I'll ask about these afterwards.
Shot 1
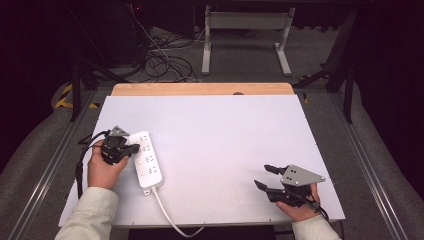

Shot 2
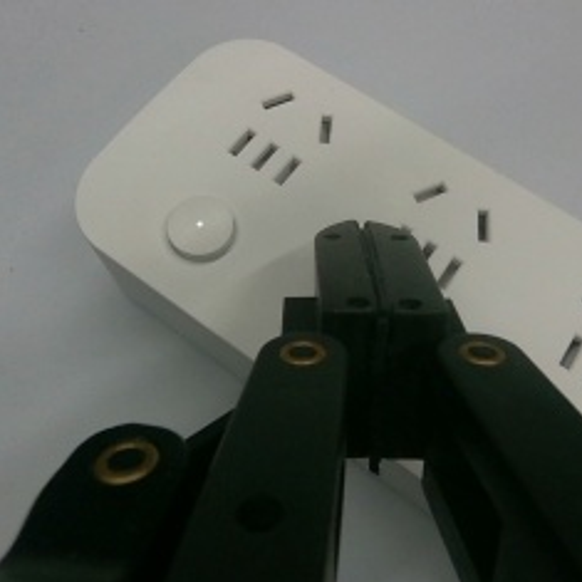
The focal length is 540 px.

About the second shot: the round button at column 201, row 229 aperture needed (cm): 1.4
